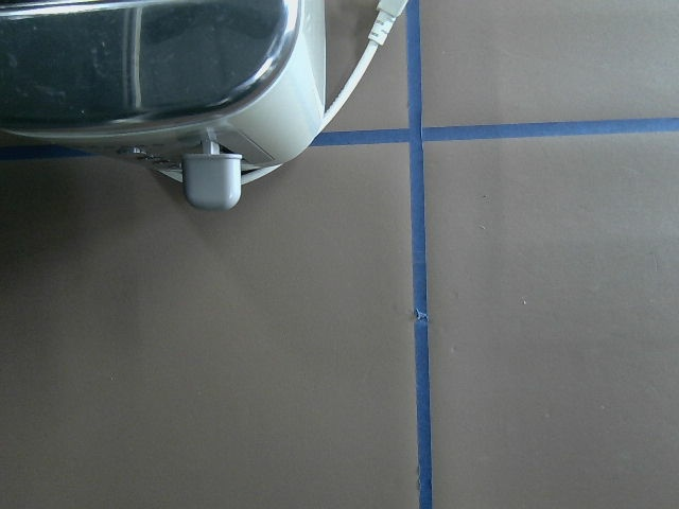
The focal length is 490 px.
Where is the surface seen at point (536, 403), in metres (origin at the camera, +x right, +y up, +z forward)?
(0.148, -0.110, 0.371)

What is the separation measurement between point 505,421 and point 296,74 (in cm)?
29.5

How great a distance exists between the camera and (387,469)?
37.8cm

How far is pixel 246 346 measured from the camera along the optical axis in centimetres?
37.5

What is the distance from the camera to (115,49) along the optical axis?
0.18 metres

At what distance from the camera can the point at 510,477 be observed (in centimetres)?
37.6

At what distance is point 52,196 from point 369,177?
9.42 inches

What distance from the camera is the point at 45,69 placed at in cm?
18.0

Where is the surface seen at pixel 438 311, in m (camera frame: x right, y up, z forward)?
(0.074, -0.040, 0.369)

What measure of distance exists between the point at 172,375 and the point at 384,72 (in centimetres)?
27.8

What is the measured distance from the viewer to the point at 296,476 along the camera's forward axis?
0.38 m

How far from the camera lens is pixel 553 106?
1.173 ft

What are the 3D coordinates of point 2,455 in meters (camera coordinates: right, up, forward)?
(-0.265, -0.156, 0.385)

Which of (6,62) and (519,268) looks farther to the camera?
(519,268)

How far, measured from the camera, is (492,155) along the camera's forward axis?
0.36 meters

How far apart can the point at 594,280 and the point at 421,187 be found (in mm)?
145

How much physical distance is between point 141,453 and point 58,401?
2.98 inches

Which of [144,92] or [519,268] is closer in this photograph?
[144,92]

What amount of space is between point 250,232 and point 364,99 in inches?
5.09

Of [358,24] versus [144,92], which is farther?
[358,24]

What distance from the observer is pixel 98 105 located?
0.18 metres
